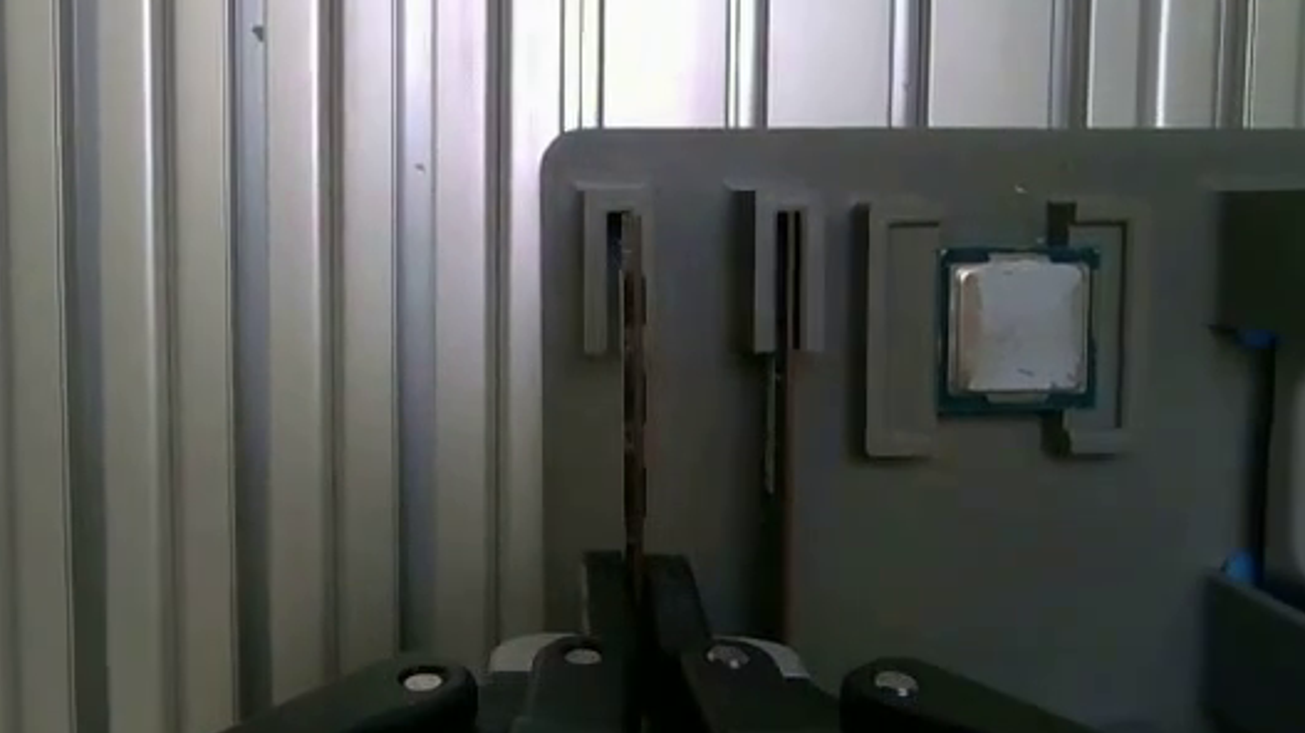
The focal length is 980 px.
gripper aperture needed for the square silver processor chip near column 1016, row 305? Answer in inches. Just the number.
1.2
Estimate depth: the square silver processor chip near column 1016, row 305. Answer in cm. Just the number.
21.6
